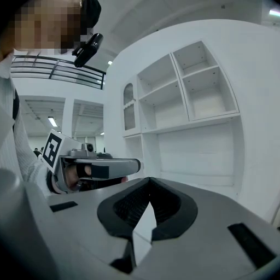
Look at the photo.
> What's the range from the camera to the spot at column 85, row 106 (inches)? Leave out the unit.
86.6
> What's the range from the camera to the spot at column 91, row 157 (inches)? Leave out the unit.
6.7
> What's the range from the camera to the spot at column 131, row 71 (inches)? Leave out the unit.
46.5
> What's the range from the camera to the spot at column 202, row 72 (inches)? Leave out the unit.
13.3
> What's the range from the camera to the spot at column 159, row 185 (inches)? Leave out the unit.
3.4
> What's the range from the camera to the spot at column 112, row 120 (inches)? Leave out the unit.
66.5
